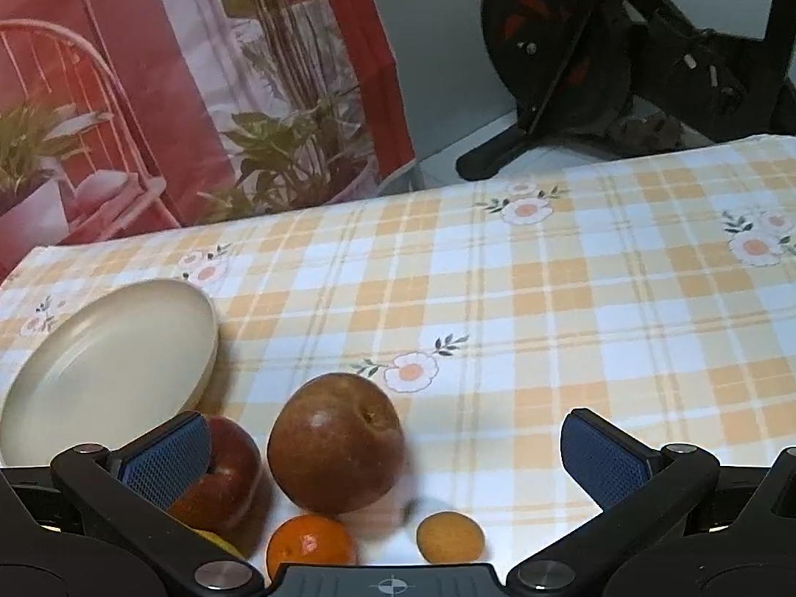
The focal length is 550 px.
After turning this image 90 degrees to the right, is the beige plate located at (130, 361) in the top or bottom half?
top
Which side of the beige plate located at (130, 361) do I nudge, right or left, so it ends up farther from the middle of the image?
right
